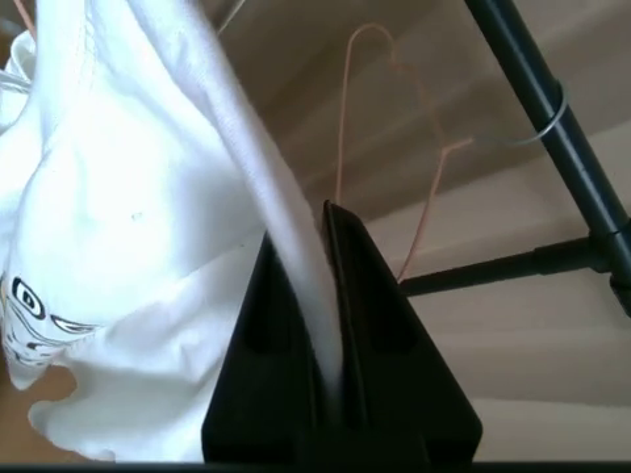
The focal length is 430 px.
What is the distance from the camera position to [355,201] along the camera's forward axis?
2.376ft

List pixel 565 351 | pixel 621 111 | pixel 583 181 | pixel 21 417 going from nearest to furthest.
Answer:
pixel 583 181 < pixel 621 111 < pixel 565 351 < pixel 21 417

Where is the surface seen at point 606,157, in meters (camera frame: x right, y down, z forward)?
(0.296, -0.081, 0.454)

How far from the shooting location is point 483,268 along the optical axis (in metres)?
0.368

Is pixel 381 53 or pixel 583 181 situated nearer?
pixel 583 181

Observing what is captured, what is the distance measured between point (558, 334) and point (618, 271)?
1.172 ft

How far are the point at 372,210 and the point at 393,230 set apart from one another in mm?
47

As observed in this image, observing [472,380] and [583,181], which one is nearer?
[583,181]

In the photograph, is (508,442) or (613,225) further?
(508,442)

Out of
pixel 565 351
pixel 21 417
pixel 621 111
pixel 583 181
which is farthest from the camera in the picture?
pixel 21 417

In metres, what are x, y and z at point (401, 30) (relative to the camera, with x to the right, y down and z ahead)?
(0.100, -0.242, 0.504)

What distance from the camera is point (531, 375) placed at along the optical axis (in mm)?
670

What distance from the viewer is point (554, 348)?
24.30 inches

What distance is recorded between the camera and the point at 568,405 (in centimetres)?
65.6

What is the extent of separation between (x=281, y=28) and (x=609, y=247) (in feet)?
1.659

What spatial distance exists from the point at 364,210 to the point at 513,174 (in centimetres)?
25.5

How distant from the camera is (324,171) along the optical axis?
0.731 m

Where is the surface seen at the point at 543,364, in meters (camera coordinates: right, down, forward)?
(0.331, 0.187, 0.644)

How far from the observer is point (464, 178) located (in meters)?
0.566

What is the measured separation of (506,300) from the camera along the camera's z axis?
0.629 meters

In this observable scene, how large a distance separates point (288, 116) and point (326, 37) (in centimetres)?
16.6

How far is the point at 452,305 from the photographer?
0.701 metres

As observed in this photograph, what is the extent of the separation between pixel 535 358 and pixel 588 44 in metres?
0.432
